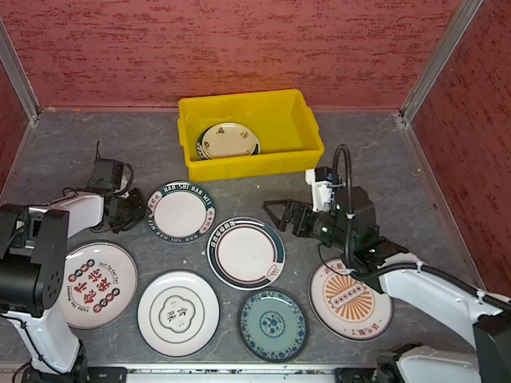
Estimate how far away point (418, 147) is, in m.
1.236
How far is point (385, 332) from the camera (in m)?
0.812
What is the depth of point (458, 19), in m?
1.014
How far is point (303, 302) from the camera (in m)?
0.860
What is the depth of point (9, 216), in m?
0.521
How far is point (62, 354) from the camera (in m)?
0.615
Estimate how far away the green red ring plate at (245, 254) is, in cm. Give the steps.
Real size ≈ 17.8 cm
Opposite edges: (218, 226), (272, 281)
Apparent size = √((272 − 218)² + (281 − 226)²) = 77 px
Focal length ≈ 390 px
Depth = focal length × real size / apparent size = 390 × 17.8 / 77 = 90.2 cm
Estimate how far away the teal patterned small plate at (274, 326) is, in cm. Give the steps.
Real size ≈ 14.5 cm
Opposite edges: (239, 326), (308, 326)
Apparent size = 308 − 239 = 69 px
Depth = focal length × real size / apparent size = 390 × 14.5 / 69 = 82.0 cm
